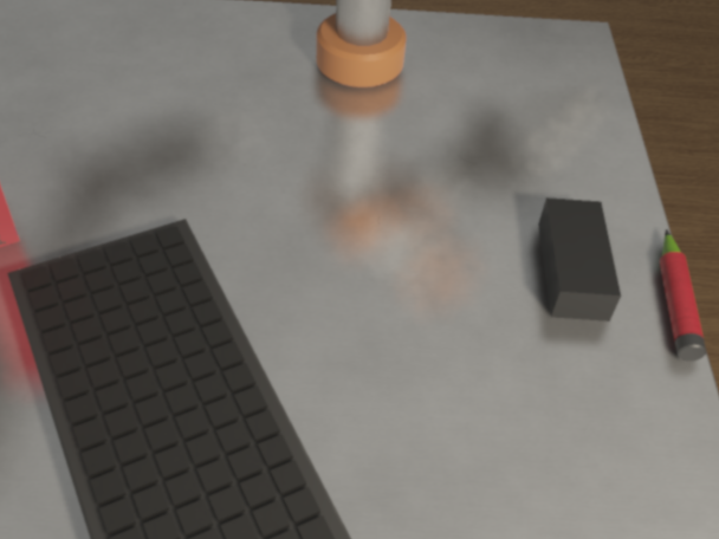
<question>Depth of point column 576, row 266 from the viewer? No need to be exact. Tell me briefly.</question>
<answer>About 24 inches from the camera.</answer>
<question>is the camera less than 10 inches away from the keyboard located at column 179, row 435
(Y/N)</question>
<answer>N</answer>
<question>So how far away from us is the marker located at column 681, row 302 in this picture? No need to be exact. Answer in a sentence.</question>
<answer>I'd say 24 inches.</answer>
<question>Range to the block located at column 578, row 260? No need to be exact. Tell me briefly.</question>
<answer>Close to 24 inches.</answer>
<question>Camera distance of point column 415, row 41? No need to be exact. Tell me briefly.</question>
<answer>Around 32 inches.</answer>
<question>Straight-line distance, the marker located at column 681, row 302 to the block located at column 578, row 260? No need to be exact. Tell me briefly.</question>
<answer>Just about 3 inches.</answer>
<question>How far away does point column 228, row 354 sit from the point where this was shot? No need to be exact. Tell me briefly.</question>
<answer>Roughly 22 inches from the viewpoint.</answer>
